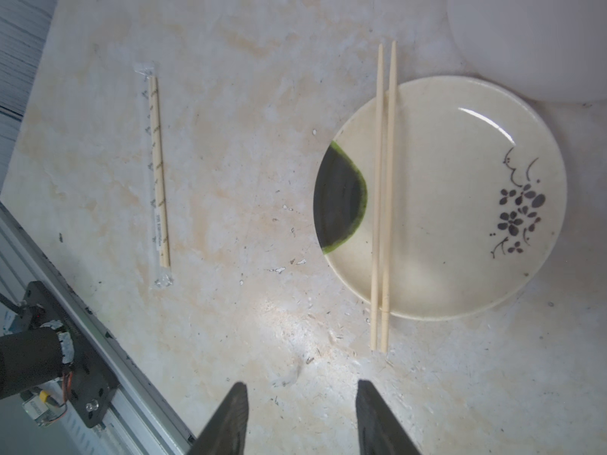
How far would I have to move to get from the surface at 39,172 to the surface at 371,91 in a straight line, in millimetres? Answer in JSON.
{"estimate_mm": 451}

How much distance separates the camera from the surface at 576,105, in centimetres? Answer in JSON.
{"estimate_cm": 15.7}

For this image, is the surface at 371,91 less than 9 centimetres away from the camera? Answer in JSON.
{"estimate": false}

